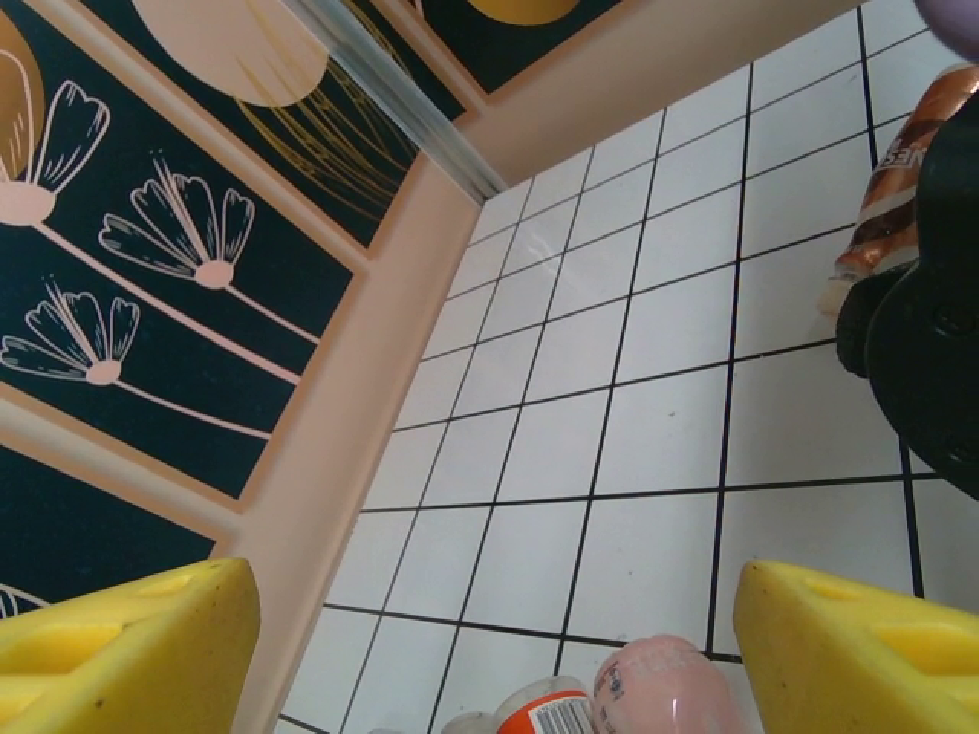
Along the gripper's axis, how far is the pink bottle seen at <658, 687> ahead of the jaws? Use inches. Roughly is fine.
4 in.

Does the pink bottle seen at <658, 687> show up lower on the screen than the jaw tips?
Yes.

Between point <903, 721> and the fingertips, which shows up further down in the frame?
Point <903, 721>.

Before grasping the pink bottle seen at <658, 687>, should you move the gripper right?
Yes.

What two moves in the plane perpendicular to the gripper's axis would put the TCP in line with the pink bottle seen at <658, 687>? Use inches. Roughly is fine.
Right 3 in, down 7 in.

